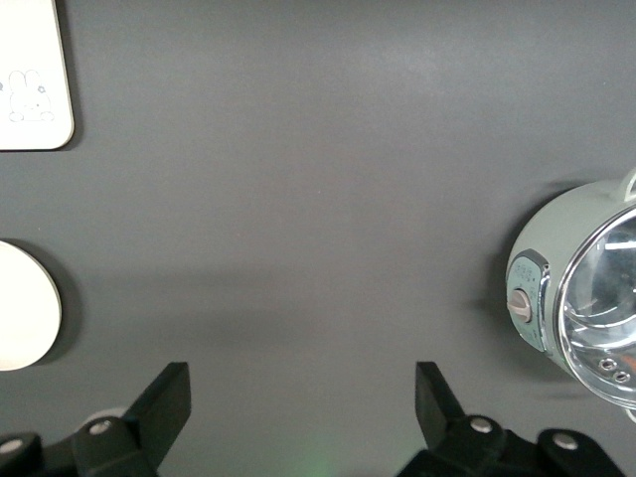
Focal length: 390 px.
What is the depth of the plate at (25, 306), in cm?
58.0
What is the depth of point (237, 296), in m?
0.547
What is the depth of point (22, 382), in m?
0.588
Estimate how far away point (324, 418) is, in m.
0.588
